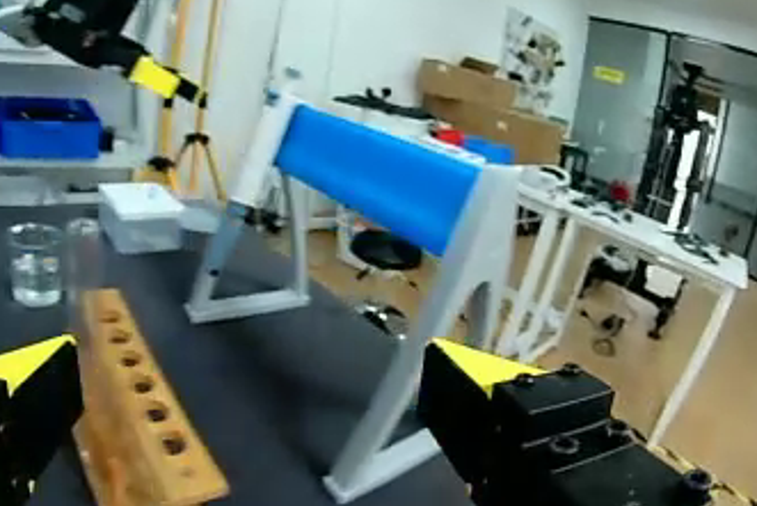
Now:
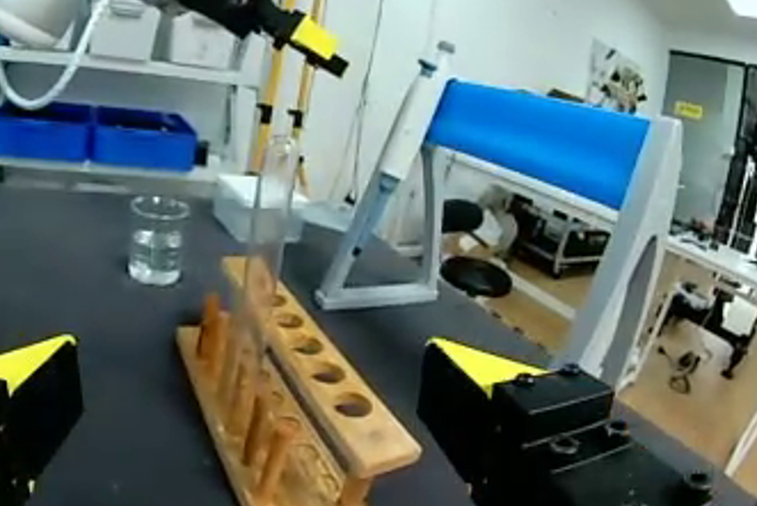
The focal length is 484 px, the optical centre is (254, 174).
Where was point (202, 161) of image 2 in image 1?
[108, 147]
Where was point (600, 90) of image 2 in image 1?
[515, 56]
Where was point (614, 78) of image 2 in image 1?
[530, 45]
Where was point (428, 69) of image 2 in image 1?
[272, 99]
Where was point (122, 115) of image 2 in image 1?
[31, 105]
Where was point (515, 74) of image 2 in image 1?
[423, 43]
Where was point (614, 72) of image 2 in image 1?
[530, 38]
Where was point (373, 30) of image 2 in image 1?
[278, 4]
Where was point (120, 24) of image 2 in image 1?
hidden
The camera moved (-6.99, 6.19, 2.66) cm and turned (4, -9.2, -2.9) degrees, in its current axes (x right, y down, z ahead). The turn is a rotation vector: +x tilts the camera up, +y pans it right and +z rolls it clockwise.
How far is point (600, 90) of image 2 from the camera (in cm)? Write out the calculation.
Same point in image 1: (515, 56)
Lens distortion: too large to triangulate
Depth: about 359.7 cm
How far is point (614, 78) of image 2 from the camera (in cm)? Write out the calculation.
Same point in image 1: (530, 45)
Lens distortion: too large to triangulate
Depth: about 364.0 cm
